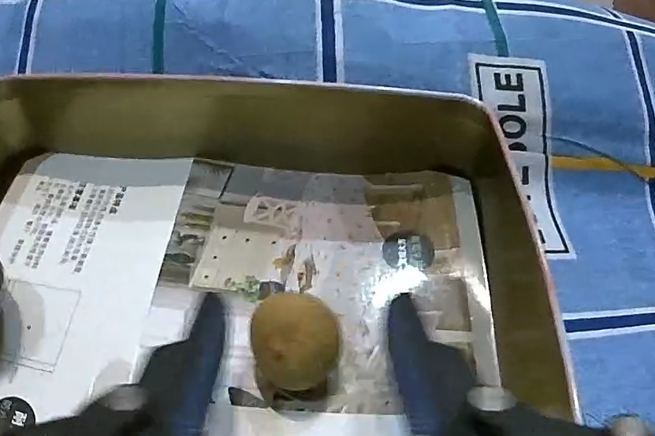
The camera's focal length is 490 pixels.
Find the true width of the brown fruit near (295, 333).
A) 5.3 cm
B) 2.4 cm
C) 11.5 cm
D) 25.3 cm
B
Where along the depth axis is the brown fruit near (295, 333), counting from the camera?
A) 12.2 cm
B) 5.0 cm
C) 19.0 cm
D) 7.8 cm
A
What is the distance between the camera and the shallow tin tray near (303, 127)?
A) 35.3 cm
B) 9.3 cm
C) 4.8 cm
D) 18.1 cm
D
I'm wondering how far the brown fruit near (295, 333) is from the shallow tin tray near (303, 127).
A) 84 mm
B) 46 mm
A
